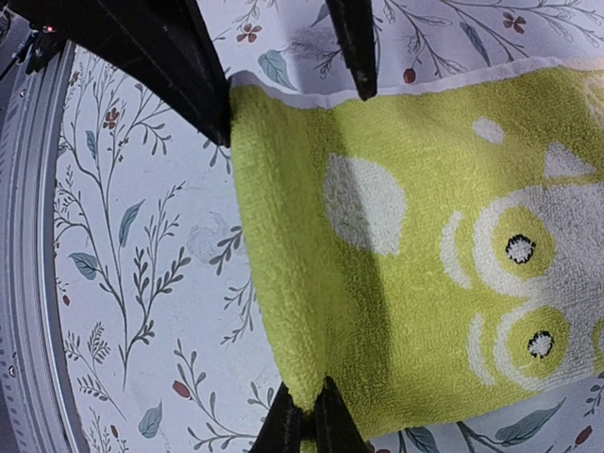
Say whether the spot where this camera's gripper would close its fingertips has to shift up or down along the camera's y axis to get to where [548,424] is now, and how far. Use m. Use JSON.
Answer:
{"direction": "down", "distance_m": 0.028}

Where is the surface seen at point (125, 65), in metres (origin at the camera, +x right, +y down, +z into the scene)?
(-0.043, -0.039, 0.064)

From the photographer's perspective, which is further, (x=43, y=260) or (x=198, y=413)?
(x=43, y=260)

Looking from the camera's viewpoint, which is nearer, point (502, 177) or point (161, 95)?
point (161, 95)

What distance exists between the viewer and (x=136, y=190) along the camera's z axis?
15.8 centimetres

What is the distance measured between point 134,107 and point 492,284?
0.21 meters

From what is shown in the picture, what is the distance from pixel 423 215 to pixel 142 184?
0.453 ft

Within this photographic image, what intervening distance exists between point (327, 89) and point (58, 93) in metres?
0.24

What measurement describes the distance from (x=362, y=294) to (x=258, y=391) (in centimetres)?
6.2

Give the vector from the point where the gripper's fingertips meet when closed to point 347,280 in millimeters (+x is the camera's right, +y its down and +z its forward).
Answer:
(14, -33, 15)

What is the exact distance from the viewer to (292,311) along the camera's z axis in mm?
82

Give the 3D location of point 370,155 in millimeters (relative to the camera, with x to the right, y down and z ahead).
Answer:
(25, -26, 117)

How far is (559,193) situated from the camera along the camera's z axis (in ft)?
0.30

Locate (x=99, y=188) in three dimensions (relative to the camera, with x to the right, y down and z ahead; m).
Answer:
(-0.124, -0.022, 0.168)

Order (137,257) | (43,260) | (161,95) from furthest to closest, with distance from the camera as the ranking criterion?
1. (43,260)
2. (137,257)
3. (161,95)

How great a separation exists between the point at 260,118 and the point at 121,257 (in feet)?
0.38

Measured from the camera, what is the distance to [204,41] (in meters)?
0.09

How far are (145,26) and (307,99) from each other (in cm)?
8.1

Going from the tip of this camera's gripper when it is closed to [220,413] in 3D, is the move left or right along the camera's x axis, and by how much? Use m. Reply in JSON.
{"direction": "left", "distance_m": 0.039}

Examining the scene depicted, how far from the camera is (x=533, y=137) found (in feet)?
0.32

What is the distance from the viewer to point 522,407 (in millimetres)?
91

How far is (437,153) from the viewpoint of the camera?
0.358ft

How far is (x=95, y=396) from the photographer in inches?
5.81

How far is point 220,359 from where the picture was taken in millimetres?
129

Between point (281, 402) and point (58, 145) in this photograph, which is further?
point (58, 145)

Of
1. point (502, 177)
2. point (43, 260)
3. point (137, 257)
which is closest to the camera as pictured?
point (502, 177)

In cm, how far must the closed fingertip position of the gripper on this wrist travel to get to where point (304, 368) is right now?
2.2
